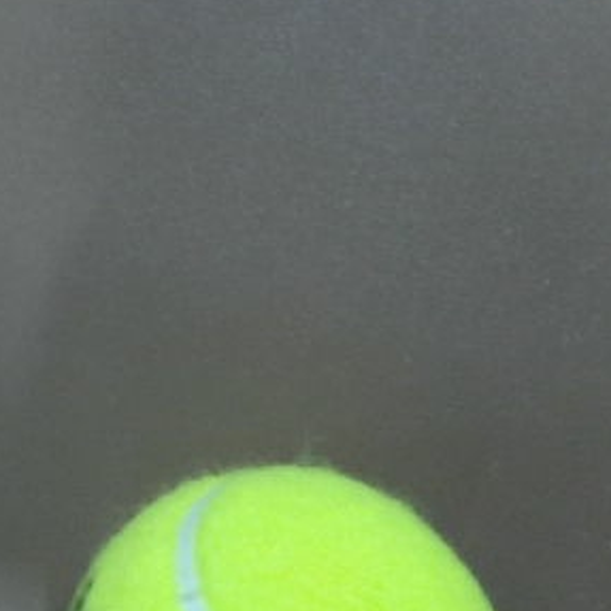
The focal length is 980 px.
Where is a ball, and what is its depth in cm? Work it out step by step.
Position in the image: (265, 573)
Endpoints: (86, 575), (471, 575)
Span in the image = 471 - 86 = 385 px
True span ~ 5.5 cm
Depth = focal length * true span / span in the image = 980 * 5.5 / 385 = 14.0 cm
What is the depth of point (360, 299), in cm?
18.6
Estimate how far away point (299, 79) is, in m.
0.190
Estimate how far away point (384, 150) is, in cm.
18.9
